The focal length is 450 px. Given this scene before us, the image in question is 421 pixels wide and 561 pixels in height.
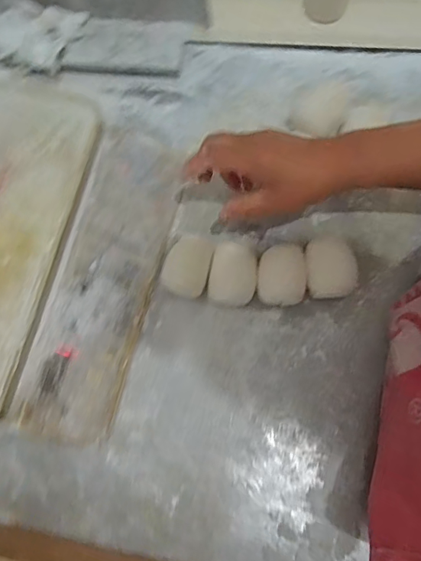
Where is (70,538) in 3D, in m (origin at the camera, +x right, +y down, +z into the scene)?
(-0.142, 0.262, 0.452)

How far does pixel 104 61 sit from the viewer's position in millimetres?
577

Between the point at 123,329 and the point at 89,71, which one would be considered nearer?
the point at 123,329

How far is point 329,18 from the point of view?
549 millimetres

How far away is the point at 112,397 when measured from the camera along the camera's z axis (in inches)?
18.65

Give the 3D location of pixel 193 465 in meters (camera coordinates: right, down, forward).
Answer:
(-0.018, 0.189, 0.456)

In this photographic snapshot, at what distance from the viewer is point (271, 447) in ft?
1.48

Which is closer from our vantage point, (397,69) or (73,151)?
(73,151)

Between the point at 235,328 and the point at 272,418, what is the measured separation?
10.0cm

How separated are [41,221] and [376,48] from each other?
440 millimetres

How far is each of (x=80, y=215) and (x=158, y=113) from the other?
19.5 cm

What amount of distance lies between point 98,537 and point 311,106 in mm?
530

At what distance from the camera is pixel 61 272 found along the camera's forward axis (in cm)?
43.3

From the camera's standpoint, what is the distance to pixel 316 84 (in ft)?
1.77

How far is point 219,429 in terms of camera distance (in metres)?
0.46

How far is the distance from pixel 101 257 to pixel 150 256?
2.20 inches

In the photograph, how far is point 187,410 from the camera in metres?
0.47

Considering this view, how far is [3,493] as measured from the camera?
47.6 centimetres

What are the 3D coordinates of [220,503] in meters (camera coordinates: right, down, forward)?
(0.010, 0.223, 0.446)

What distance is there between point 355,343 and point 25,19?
57.1 cm

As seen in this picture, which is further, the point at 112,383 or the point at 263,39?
the point at 263,39
